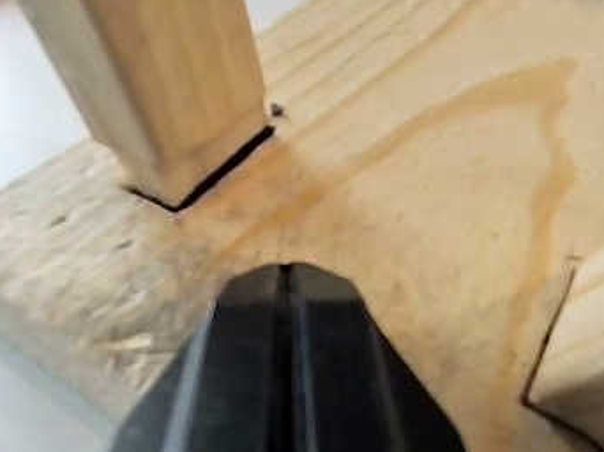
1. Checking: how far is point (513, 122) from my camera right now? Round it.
0.14 m
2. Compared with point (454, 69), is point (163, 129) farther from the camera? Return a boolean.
false
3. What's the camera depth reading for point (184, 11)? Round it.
0.10 m
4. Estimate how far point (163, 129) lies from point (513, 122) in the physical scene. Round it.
0.09 m
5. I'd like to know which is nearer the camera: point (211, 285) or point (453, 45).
point (211, 285)
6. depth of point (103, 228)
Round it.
0.11 m
